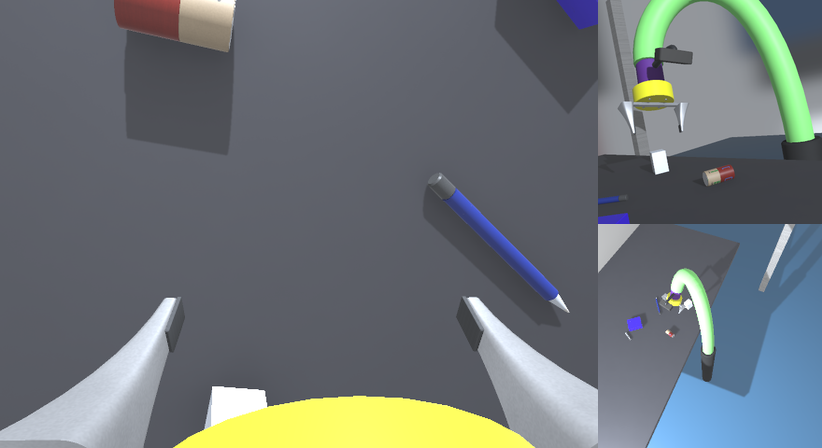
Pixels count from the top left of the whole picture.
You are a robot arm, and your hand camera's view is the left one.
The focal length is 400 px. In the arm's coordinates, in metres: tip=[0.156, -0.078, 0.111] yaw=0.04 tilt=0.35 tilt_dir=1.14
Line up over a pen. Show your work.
Pen: at (494, 239)
Going straight down, the gripper lands at: (280, 235)
Offset right in the picture ≈ 0.131 m
Offset up in the picture ≈ -0.005 m
Picture right, in the arm's axes = (cos(yaw), sin(yaw)) = (cos(0.04), sin(0.04)) = (0.999, 0.040)
Picture up, in the arm's axes = (-sin(yaw), cos(yaw)) = (-0.040, 0.999)
Move = offset right × picture right + offset up × picture up = 0.131 × (0.999, 0.040) + (-0.005) × (-0.040, 0.999) = (0.131, 0.000) m
New position = tip + move = (0.156, -0.078) + (0.131, 0.000) = (0.287, -0.078) m
Length of the move = √(0.131² + 0.000²) = 0.131 m
Lined up to begin with (within 0.02 m)? 0.131 ≥ 0.02, so no
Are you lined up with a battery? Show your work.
Battery: at (181, 20)
Going straight down, the gripper lands at: (280, 235)
Offset right in the picture ≈ -0.048 m
Offset up in the picture ≈ 0.106 m
Picture right, in the arm's axes = (cos(yaw), sin(yaw)) = (cos(0.04), sin(0.04)) = (0.999, 0.040)
Picture up, in the arm's axes = (-sin(yaw), cos(yaw)) = (-0.040, 0.999)
Move = offset right × picture right + offset up × picture up = -0.048 × (0.999, 0.040) + 0.106 × (-0.040, 0.999) = (-0.052, 0.104) m
New position = tip + move = (0.156, -0.078) + (-0.052, 0.104) = (0.104, 0.026) m
Length of the move = √((-0.052)² + 0.104²) = 0.116 m
Lined up (within 0.02 m)? 0.116 ≥ 0.02, so no
